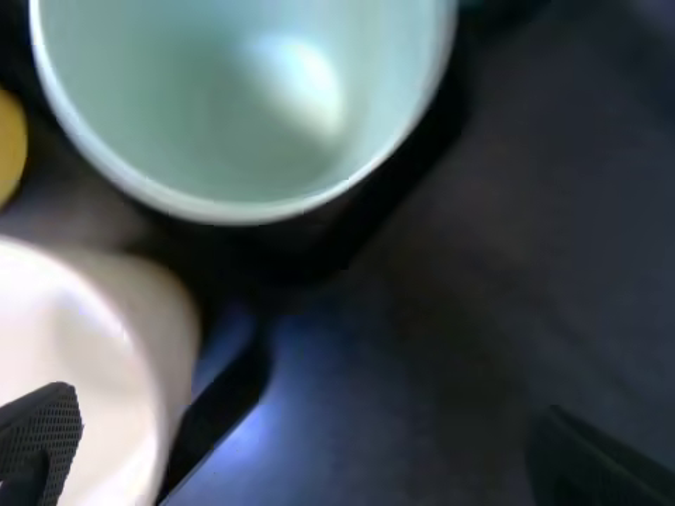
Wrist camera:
The range from the camera to point (61, 398) is 86 millimeters.
The estimated distance from point (533, 170) to point (549, 54) is 41 millimeters.
The distance from the camera to point (193, 397) is 171 millimeters.
In this image, the depth of point (533, 170) is roughly 173 millimeters.
